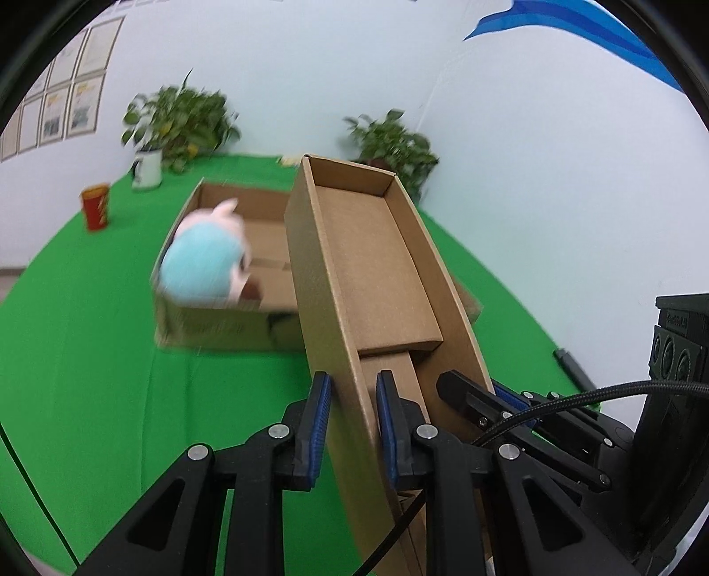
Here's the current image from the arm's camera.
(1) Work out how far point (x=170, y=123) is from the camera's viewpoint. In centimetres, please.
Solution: 65.4cm
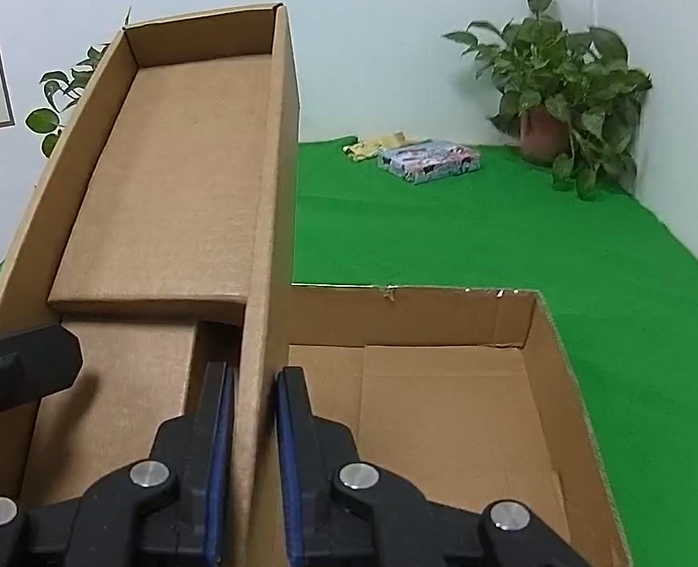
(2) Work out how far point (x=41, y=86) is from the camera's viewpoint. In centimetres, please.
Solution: 112.2cm
